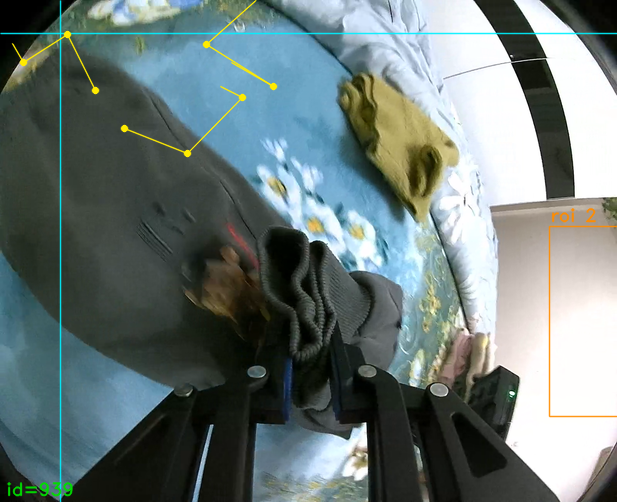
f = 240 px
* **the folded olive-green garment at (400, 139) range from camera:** 33 cm
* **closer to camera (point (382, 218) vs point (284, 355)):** point (284, 355)
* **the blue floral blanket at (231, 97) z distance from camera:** 21 cm
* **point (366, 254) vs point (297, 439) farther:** point (366, 254)
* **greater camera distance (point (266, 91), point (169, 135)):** point (266, 91)
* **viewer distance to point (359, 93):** 33 cm
